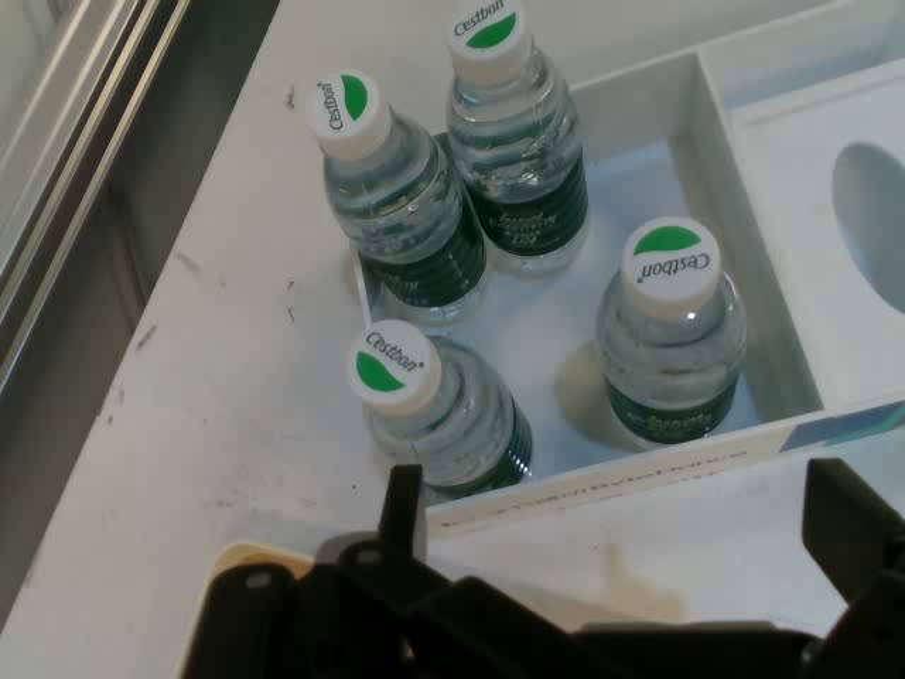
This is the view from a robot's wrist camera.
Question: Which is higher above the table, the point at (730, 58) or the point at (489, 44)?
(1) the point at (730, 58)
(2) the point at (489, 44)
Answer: 2

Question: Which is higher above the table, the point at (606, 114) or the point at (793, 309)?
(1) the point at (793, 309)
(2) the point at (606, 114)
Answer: 1

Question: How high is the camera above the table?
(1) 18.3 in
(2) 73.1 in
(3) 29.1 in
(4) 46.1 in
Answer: 1

